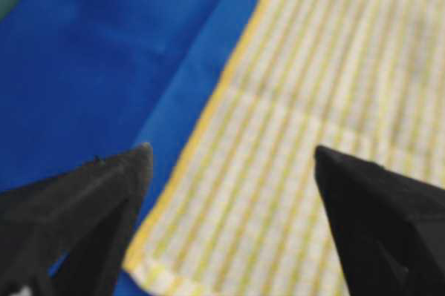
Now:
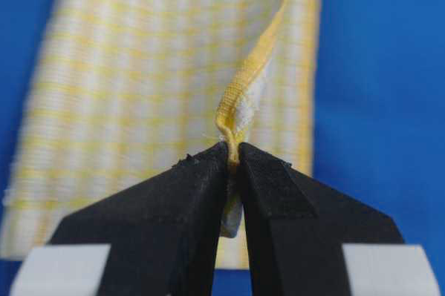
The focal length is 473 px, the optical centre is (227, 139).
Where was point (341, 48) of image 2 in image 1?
out of view
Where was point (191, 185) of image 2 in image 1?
on the gripper
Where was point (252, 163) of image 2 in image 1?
on the gripper
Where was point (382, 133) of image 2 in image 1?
out of view
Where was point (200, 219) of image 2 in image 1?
on the gripper
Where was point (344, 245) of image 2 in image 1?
on the gripper
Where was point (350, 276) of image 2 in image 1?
on the gripper
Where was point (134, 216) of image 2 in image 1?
on the gripper
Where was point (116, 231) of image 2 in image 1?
on the gripper
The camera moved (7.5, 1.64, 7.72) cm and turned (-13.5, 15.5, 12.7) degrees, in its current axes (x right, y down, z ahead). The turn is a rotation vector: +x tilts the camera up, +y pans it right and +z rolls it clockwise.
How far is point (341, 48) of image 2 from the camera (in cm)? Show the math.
Match in image 1: out of view, so can't triangulate
Estimated depth ≈ 26.9 cm
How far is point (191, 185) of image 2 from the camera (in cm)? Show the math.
Match in image 1: it moves with the camera, so can't triangulate
Estimated depth ≈ 10.6 cm
